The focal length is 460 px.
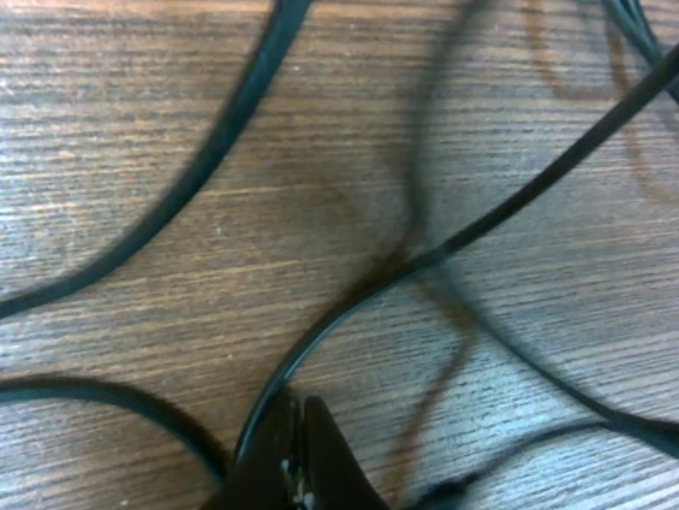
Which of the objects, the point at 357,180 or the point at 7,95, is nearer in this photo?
the point at 7,95

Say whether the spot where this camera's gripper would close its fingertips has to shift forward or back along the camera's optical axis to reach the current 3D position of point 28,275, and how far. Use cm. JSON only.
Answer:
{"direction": "back", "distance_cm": 1.8}

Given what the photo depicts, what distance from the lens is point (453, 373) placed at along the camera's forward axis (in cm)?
11.4

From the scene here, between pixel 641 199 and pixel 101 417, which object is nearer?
pixel 101 417

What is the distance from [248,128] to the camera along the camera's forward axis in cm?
8.7

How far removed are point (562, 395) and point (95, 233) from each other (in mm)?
123

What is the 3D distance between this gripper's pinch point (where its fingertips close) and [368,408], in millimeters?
19

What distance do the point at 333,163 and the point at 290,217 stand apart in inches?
0.56

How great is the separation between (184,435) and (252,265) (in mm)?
37

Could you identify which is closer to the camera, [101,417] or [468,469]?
[101,417]

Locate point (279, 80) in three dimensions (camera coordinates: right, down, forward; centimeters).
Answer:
(-1.2, -3.4, 8.8)

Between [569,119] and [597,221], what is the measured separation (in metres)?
0.028

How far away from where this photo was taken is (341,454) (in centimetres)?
6.8

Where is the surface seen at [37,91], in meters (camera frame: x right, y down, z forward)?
(-0.051, -0.028, 0.073)

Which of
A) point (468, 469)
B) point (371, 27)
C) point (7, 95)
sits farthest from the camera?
point (468, 469)

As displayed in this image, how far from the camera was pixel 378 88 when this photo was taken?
9.6 cm

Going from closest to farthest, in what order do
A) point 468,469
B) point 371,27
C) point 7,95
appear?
point 7,95 → point 371,27 → point 468,469

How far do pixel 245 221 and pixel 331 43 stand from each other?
3.9 centimetres

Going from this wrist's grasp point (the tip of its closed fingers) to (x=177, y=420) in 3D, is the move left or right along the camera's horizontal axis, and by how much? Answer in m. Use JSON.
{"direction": "left", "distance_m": 0.024}

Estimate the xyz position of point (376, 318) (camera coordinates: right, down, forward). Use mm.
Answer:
(8, 14, 104)

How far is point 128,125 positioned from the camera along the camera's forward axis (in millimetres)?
79

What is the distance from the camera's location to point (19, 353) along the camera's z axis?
0.077 m

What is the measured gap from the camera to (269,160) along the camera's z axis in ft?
0.294

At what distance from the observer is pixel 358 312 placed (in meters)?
0.102

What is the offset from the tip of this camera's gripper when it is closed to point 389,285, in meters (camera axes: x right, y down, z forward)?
(0.019, -0.027, 0.009)

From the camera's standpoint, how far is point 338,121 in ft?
0.308

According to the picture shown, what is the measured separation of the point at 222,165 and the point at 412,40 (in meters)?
0.048
